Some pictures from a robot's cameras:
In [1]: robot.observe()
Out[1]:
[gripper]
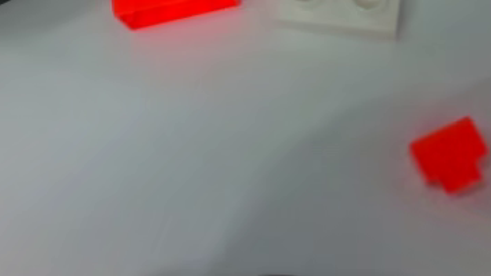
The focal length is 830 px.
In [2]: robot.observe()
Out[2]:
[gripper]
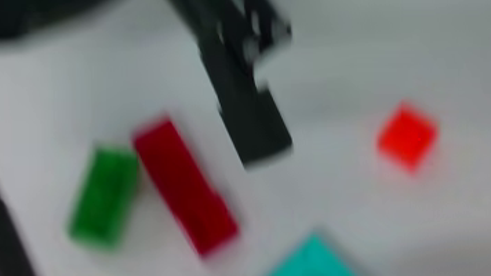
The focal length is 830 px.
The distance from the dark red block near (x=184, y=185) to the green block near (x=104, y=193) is 2.7 cm.
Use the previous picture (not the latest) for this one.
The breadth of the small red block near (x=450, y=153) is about 1.7 cm.
